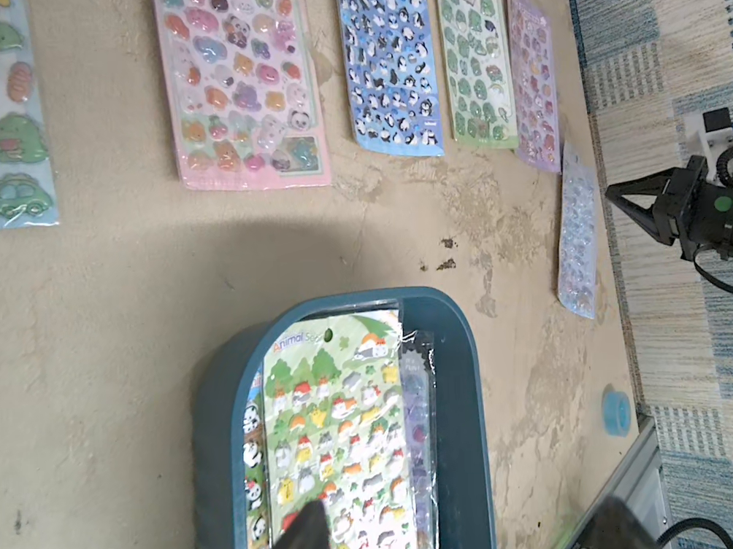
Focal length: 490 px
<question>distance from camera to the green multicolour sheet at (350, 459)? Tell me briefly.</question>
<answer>The camera is separated from the green multicolour sheet at (350, 459) by 30.2 centimetres.</answer>
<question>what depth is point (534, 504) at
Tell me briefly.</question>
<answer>In camera coordinates, point (534, 504) has a depth of 45.4 centimetres.</answer>
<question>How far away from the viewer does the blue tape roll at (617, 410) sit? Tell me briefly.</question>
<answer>The distance between the lens and the blue tape roll at (617, 410) is 56.0 centimetres.</answer>
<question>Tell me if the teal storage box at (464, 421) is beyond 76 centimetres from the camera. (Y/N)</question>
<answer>N</answer>
